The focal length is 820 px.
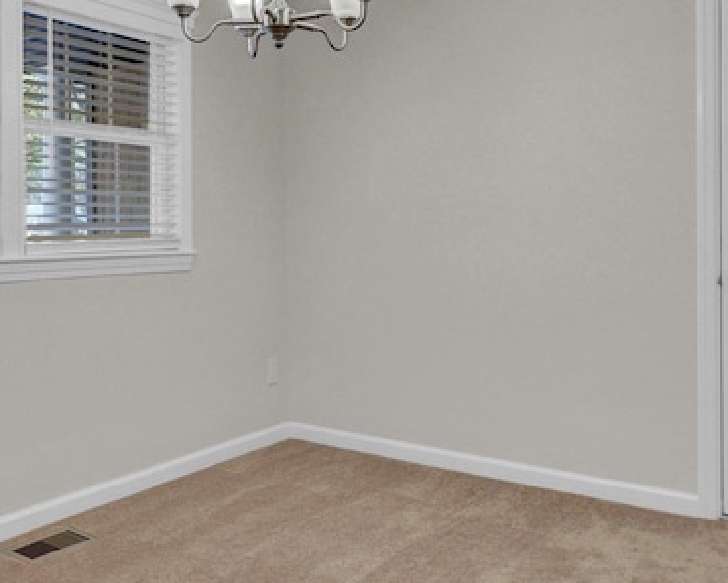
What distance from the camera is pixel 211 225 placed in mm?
3933

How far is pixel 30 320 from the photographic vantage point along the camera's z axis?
3060 mm

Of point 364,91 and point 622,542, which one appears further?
point 364,91

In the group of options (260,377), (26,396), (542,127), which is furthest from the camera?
(260,377)

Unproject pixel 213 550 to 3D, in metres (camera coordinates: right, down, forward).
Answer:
(-0.55, 0.93, 2.98)

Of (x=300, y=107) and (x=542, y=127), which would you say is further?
(x=300, y=107)

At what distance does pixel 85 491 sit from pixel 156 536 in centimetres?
45

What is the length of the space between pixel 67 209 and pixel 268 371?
1515 mm

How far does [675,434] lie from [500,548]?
3.01ft

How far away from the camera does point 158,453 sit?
12.1ft

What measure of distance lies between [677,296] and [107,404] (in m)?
2.39

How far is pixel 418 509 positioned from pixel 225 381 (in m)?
1.18

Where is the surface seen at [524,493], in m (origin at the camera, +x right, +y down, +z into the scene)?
(0.68, 0.87, 3.71)

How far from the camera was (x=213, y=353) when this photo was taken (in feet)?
13.1

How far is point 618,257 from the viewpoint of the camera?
354cm

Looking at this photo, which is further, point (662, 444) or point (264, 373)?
point (264, 373)

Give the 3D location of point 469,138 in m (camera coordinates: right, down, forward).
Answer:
(0.48, -0.71, 3.84)

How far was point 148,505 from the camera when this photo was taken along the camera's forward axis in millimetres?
3410

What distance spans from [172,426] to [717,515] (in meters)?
2.30

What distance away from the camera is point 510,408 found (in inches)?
152

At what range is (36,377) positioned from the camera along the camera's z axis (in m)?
3.10

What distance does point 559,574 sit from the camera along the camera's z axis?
2.90 metres

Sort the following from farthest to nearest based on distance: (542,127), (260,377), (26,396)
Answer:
1. (260,377)
2. (542,127)
3. (26,396)
